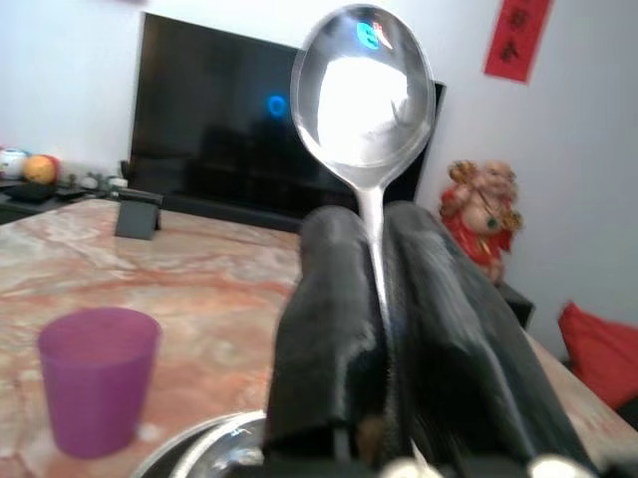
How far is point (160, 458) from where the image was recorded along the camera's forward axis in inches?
9.65

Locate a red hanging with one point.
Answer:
[514,39]

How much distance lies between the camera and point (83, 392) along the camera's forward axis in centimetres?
25.2

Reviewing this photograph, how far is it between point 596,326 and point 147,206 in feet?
3.383

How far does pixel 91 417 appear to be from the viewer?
0.861 feet

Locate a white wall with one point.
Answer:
(71,61)

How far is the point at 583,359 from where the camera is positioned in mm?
907

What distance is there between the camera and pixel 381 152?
0.117 metres

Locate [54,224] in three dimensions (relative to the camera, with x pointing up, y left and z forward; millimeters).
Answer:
(20, 468, 708)

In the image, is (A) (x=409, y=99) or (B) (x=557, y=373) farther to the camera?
(B) (x=557, y=373)

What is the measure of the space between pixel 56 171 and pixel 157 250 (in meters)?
1.173

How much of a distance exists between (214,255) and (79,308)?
27.4 centimetres

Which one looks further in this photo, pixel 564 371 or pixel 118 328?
pixel 564 371

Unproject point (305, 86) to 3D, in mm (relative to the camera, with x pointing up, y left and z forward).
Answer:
(43, 4, 116)

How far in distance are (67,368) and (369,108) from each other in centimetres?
24.3

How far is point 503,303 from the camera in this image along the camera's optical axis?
72 mm

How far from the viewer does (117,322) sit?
302 millimetres

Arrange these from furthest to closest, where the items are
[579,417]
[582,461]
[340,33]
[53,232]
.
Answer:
[53,232]
[579,417]
[340,33]
[582,461]

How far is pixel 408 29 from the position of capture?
11.8cm
